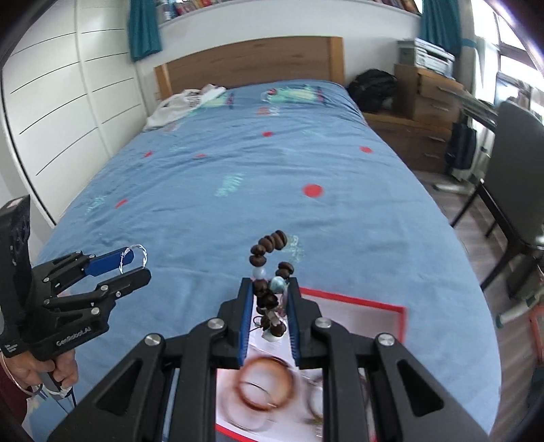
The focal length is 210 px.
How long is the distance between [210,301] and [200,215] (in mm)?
204

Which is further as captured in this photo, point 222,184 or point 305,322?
point 222,184

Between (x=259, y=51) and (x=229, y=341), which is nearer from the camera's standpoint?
(x=229, y=341)

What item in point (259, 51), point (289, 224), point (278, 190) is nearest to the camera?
point (289, 224)

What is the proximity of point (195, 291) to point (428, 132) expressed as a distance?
1.74 metres

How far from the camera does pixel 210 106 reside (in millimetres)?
1132

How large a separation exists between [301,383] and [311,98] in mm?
1272

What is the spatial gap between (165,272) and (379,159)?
629mm

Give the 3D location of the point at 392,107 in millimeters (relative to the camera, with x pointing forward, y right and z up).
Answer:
(1307, 1039, 1022)

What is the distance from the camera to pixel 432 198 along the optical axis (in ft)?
3.68

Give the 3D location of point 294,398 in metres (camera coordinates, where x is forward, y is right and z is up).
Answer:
(0.184, 0.030, -0.200)

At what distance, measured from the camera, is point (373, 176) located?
0.47 meters

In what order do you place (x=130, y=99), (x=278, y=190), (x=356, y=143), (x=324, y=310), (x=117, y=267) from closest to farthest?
1. (x=117, y=267)
2. (x=324, y=310)
3. (x=278, y=190)
4. (x=356, y=143)
5. (x=130, y=99)

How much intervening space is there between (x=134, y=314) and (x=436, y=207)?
67.1 centimetres

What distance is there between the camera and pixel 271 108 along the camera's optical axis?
0.99 m

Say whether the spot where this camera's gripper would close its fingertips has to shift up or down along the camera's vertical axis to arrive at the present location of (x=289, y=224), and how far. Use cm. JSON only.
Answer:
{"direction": "up", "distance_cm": 4.4}

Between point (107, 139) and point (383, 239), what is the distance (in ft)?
5.97

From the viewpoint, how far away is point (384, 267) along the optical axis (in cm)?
28.5

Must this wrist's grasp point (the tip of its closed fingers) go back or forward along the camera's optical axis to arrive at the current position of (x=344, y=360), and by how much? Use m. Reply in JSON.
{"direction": "back", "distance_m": 0.073}

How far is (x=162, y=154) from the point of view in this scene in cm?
73.4

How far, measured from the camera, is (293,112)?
916mm

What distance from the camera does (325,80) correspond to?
1168mm

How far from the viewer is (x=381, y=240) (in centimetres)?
32.2

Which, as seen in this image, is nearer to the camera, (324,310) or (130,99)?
(324,310)

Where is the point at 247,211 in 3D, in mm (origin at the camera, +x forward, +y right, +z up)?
(420, -44, 35)

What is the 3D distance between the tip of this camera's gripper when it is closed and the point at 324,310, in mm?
161

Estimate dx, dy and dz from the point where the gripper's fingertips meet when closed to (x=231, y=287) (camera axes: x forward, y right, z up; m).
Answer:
(0.170, -0.057, -0.051)
